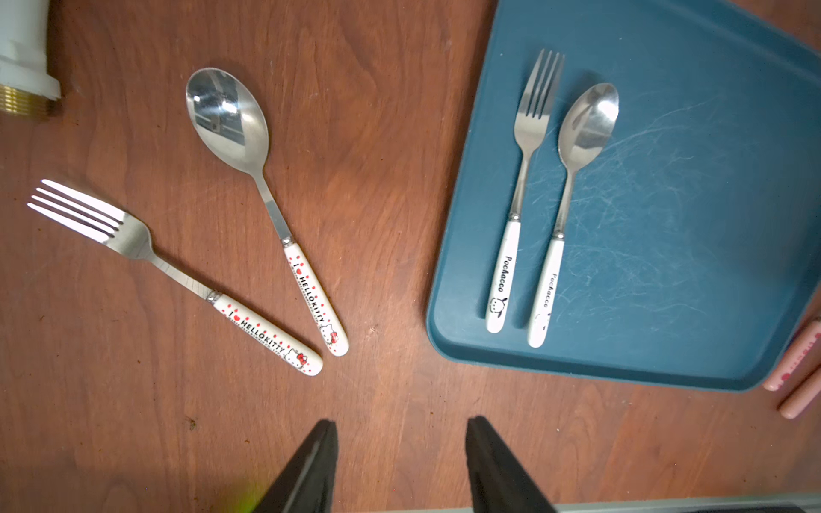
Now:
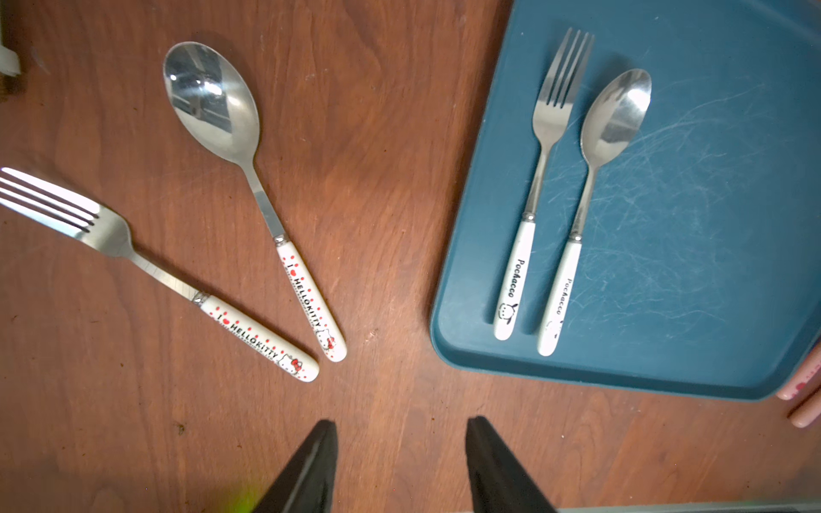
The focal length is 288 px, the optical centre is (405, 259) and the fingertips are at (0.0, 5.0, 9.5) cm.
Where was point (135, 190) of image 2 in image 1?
[156, 198]
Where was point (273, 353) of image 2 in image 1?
[280, 348]
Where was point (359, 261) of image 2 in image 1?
[359, 261]
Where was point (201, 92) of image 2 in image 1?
[219, 111]
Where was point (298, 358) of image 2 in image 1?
[303, 352]
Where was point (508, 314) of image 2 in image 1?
[498, 308]
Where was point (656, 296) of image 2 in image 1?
[638, 290]
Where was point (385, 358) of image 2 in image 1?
[385, 353]
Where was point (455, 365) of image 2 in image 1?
[451, 358]
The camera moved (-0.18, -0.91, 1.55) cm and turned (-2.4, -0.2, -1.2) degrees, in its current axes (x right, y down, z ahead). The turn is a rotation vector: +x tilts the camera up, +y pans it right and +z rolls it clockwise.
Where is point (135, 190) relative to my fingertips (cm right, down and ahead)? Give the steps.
Same point in image 1: (156, 198)
Lens distortion: small
With the camera's turn undone = (156, 198) rotated by (2.4, 0.2, 1.2) degrees = (157, 180)
Shift in x = 157 - 135 = 22 px
Pixels from centre = 157 - 405 = -248 px
Depth = (focal length * move right - pixels from centre * move ahead) / shift = (288 * (-0.18) - (-248) * 1.55) / 22 = (-51.84 - (-384.4)) / 22 = 332.56 / 22 = 15.1 cm
Right of the camera ~ -14.2 cm
Down from the camera ~ -3.4 cm
From the fingertips = (right, down, depth) - fingertips = (-14.2, -3.4, 15.1) - (0.0, 5.0, 9.5) = (-14.2, -8.4, 5.6) cm
If I closed now, would that point be between the fingertips? no
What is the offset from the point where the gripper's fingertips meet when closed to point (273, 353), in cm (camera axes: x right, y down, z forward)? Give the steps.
Same point in image 1: (280, 348)
Lens distortion: small
With the camera's turn undone = (280, 348) rotated by (2.4, 0.2, 1.2) degrees = (281, 332)
Shift in y = 332 - 353 = -21 px
Pixels from centre = 332 - 259 = 73 px
Depth = (focal length * move down - pixels from centre * move ahead) / shift = (288 * (-0.91) - 73 * 1.55) / (-21) = (-262.08 - 113.15) / (-21) = -375.23 / (-21) = 17.9 cm
Right of the camera ~ -8.2 cm
Down from the camera ~ 5.5 cm
From the fingertips = (right, down, depth) - fingertips = (-8.2, 5.5, 17.9) - (0.0, 5.0, 9.5) = (-8.2, 0.5, 8.4) cm
If I closed now, would that point be between the fingertips? no
